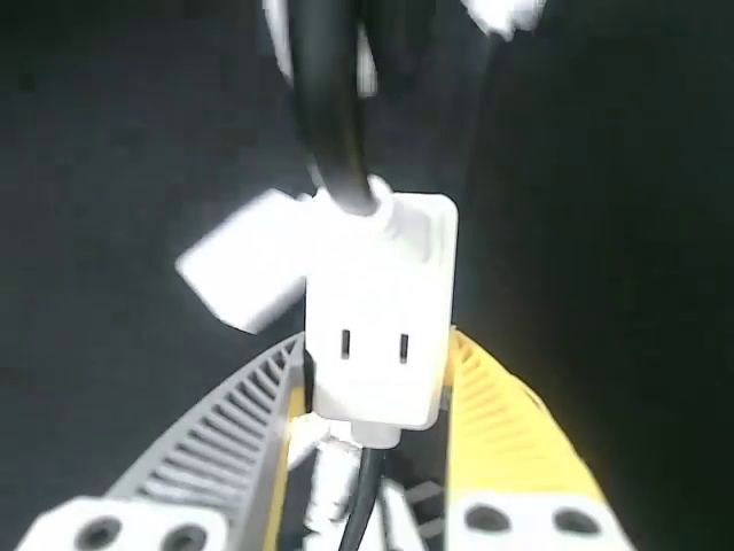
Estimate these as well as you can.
Prompt: Pick the farther one: the point at (21, 260) or the point at (381, 369).
Response: The point at (21, 260).

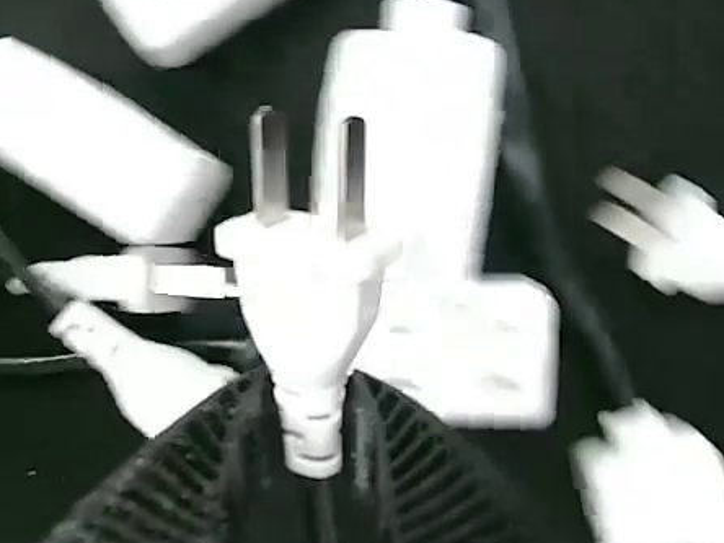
Prompt: Pick the farther one: the point at (445, 10) or the point at (242, 136).
Response: The point at (242, 136).

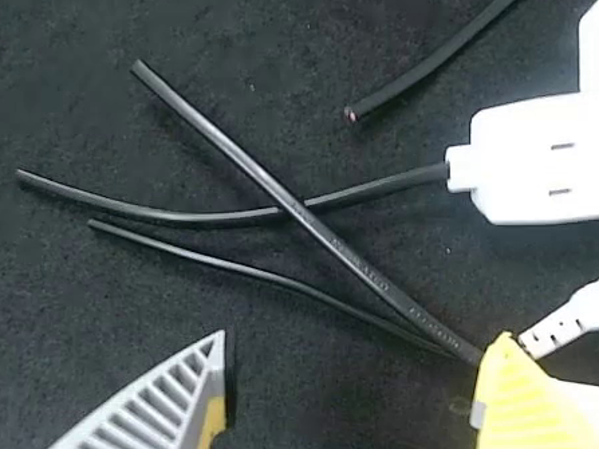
Prompt: Pick the farther one: the point at (529, 137) or the point at (401, 154).
Response: The point at (401, 154).

